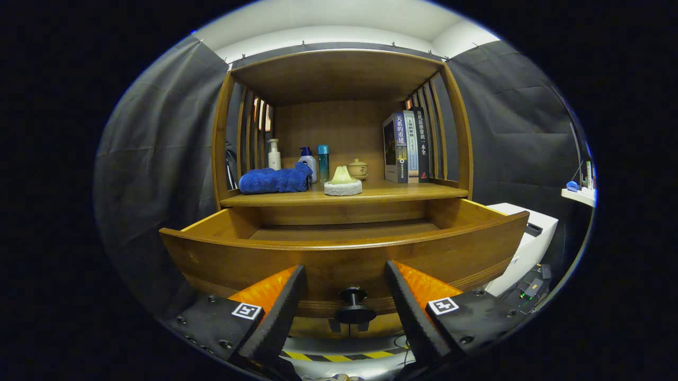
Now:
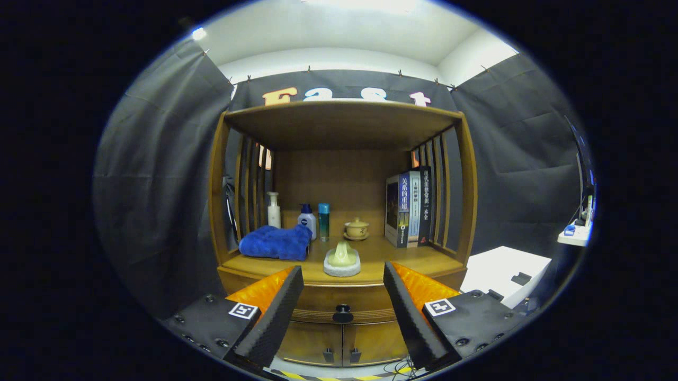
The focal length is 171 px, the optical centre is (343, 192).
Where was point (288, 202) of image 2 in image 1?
[288, 151]
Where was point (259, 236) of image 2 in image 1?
[259, 171]
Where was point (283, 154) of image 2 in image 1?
[282, 109]
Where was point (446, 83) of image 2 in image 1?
[440, 55]
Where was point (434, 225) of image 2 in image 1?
[432, 163]
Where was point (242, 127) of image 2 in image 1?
[245, 80]
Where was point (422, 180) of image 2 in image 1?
[416, 118]
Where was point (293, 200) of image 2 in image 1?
[293, 149]
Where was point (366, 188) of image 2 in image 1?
[363, 133]
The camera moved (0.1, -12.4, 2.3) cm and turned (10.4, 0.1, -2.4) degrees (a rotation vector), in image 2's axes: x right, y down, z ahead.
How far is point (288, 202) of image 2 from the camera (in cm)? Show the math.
Match in image 1: (288, 151)
Lens distortion: too large to triangulate
Depth ≈ 66.0 cm
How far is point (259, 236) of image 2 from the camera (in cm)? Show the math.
Match in image 1: (259, 171)
Lens distortion: too large to triangulate
Depth ≈ 38.3 cm
